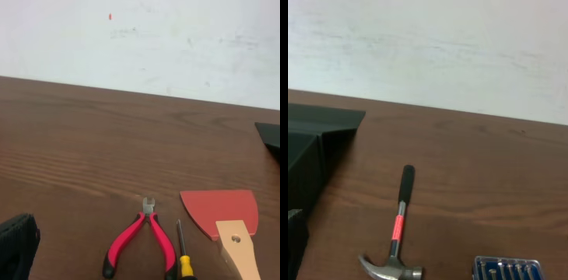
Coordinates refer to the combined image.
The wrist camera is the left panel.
Q1. is the camera less than 20cm away from the yellow-handled screwdriver seen at x=184, y=256
Answer in JSON.
A1. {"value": false}

Q2. Compared with the white wall seen at x=183, y=39, is the point at x=134, y=231 closer to the camera? Answer in JSON.
A2. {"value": true}

Q3. How far is the white wall seen at x=183, y=39 located from the orange scraper seen at x=223, y=217 (cm)? Answer in JSON.
A3. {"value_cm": 40.2}

Q4. Checking: how far is the point at x=56, y=49 from my camera right now (cm)? Answer in JSON.
A4. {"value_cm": 64.1}

Q5. Range to the orange scraper seen at x=223, y=217 (cm)? Answer in JSON.
A5. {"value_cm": 29.0}

Q6. What's the depth of the point at x=158, y=123 in this frame (cm)? Answer in JSON.
A6. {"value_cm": 50.7}

Q7. How distant is the point at x=158, y=123 from the point at x=95, y=166 (cm)? Answer in JSON.
A7. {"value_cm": 17.4}

Q8. Depth of the point at x=36, y=212 from the viewer (cm)? Answer in JSON.
A8. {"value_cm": 31.5}

